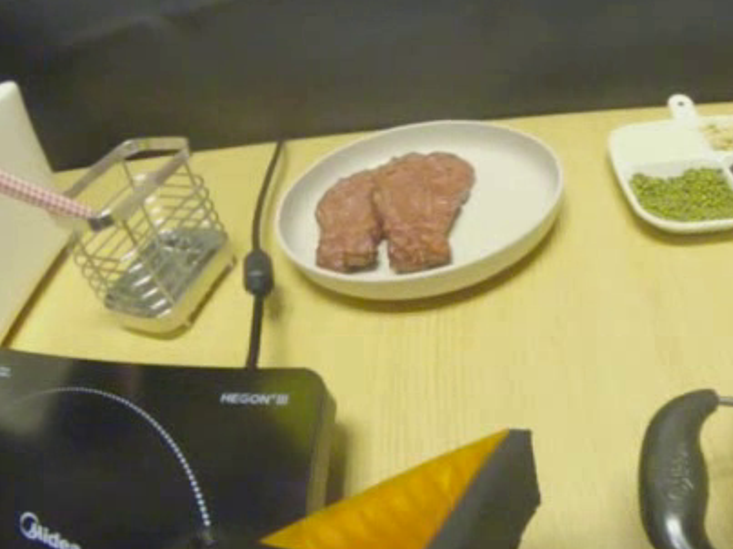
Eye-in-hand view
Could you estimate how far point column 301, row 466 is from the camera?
Approximately 23.0 centimeters.

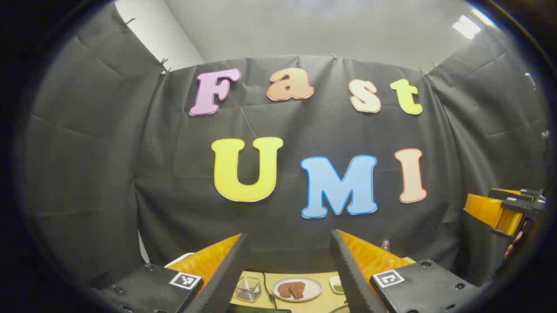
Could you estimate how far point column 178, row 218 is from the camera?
Approximately 78.9 centimeters.

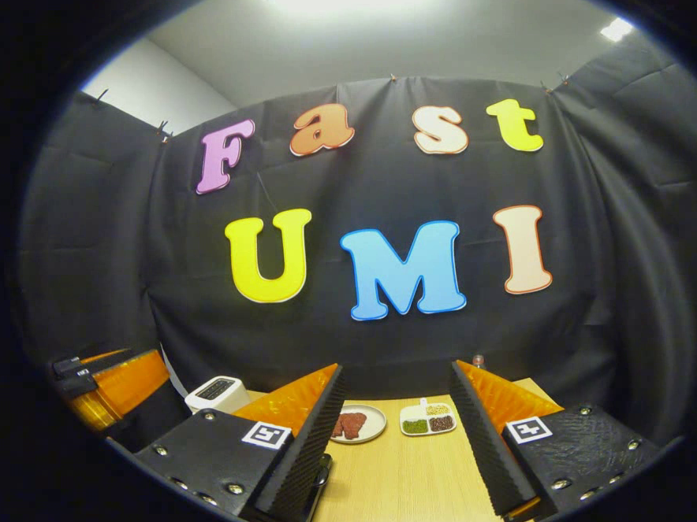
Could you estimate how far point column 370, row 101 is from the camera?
Approximately 81.1 centimeters.

